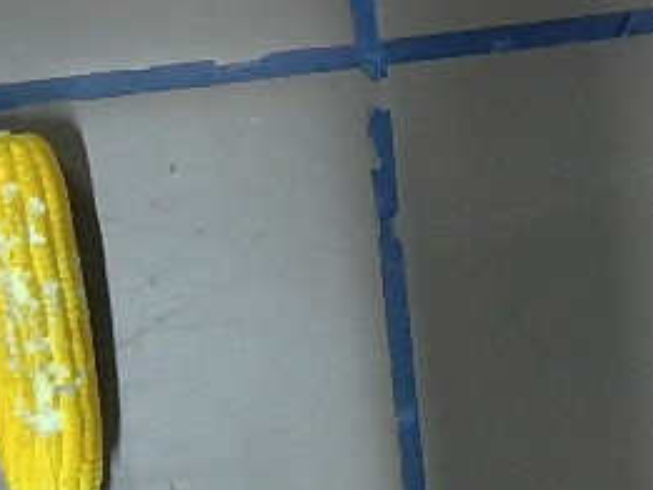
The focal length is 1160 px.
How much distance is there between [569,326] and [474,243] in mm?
55

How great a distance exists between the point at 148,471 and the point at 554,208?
0.678 ft

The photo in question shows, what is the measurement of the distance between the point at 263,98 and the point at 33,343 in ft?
0.438

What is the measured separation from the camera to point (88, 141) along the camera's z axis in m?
0.473

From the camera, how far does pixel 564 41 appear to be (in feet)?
1.534

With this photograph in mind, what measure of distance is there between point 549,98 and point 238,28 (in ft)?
0.419

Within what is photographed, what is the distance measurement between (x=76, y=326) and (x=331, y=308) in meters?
0.107

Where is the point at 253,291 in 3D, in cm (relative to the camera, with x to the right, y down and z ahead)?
(-3.1, 2.0, 48.7)

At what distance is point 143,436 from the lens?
49.9 centimetres

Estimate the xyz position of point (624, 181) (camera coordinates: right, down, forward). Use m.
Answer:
(0.122, -0.026, 0.479)

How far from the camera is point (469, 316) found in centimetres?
49.0

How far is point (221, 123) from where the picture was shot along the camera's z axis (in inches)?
18.59

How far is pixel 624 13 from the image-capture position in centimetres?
46.6

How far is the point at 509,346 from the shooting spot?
493 millimetres

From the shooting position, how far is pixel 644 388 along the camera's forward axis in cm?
49.8

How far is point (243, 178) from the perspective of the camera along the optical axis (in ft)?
1.565

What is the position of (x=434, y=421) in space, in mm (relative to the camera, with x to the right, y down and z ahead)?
(46, 76, 500)

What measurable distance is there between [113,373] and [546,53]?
22.3cm
